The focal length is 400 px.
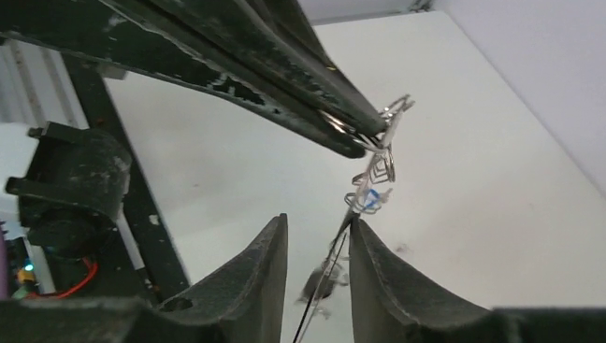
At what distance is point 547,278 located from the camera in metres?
0.565

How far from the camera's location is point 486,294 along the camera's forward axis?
523 mm

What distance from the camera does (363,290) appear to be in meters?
0.098

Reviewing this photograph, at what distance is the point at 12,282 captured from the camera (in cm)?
38.6

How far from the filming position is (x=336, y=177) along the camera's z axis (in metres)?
0.557

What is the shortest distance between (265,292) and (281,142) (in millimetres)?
480

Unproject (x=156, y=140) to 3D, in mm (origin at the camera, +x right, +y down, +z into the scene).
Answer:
(-181, -38, 511)

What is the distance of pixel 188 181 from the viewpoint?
1.615ft

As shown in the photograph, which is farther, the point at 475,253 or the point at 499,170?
the point at 499,170

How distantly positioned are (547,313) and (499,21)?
88.7cm

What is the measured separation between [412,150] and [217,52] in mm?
566

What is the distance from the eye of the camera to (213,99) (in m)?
0.568

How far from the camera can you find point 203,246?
456 millimetres

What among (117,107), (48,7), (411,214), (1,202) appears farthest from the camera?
(411,214)

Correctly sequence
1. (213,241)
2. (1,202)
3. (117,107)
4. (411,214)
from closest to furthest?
(1,202)
(213,241)
(117,107)
(411,214)

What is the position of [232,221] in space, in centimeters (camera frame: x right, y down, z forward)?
(-8.3, 6.0, 48.0)

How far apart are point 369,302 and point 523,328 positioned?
5.8 cm

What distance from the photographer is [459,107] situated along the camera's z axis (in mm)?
712

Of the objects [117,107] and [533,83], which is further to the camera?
[533,83]

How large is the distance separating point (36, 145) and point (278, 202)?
10.60 inches

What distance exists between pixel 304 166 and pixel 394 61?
1.010 ft

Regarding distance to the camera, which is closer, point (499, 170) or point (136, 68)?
point (136, 68)

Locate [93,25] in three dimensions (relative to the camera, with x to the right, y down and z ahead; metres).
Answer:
(-0.043, -0.030, 0.085)
